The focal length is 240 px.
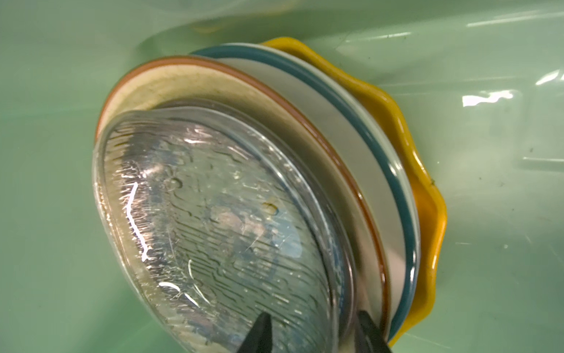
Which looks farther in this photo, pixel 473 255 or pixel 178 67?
pixel 473 255

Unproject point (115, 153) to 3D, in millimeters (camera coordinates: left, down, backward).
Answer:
(80, -10, -128)

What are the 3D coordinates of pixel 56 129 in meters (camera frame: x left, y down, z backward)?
(0.122, -0.023, -0.147)

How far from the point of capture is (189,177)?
4.58 inches

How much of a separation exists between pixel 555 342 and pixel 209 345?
0.629 feet

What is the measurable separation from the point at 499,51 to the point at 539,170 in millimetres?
51

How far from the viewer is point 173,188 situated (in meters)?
0.126

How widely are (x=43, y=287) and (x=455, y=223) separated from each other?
0.758 feet

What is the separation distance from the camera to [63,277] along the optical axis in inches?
6.18

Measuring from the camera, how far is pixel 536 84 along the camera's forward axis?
8.9cm

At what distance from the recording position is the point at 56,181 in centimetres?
15.1

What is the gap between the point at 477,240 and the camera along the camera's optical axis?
11.6 centimetres

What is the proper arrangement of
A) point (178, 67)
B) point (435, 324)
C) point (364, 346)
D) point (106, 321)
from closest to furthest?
point (364, 346), point (178, 67), point (435, 324), point (106, 321)

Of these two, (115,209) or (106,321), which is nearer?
(115,209)

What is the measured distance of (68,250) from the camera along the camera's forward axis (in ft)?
0.520

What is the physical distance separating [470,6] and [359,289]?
112 millimetres

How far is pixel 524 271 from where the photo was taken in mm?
109
